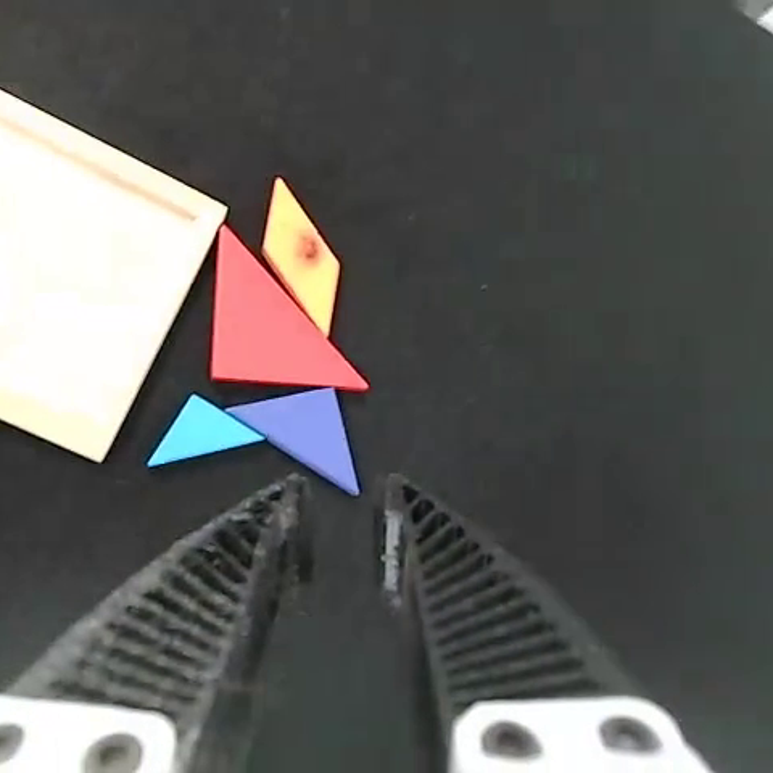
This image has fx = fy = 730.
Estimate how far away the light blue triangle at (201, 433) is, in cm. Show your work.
Actual span ≈ 2.5 cm
Edge pixels: (192, 395), (206, 454)
Span in pixels = √((206 − 192)² + (454 − 395)²) = 61 px
Distance from the camera = focal length × actual span / span in pixels = 730 × 2.5 / 61 = 29.9 cm
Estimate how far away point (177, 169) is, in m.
0.312
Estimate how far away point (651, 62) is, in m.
0.399
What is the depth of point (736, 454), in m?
0.379
